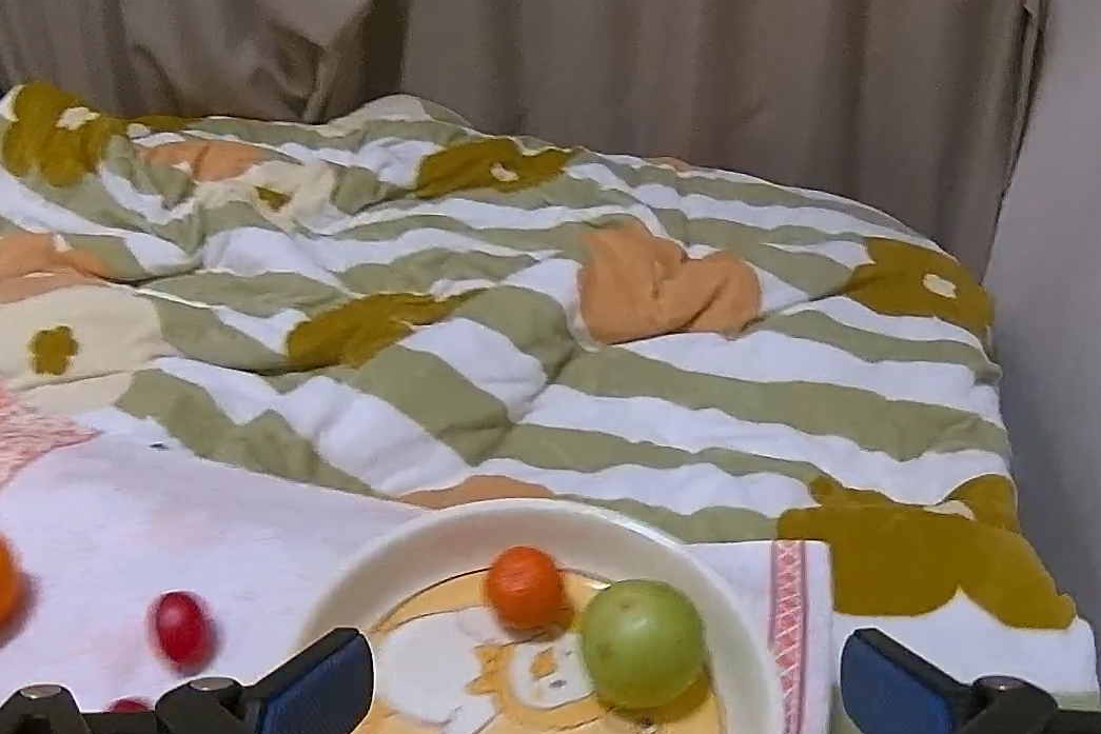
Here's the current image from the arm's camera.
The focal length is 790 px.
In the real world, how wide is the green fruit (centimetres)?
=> Width-wise, the green fruit comes in at 4.9 cm.
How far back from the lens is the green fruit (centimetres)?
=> The green fruit has a depth from the camera of 29.8 cm.
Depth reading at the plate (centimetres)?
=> Judging by eye, the plate is 32.4 cm from the camera.
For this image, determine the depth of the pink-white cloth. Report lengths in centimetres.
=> The distance between the lens and the pink-white cloth is 38.9 cm.
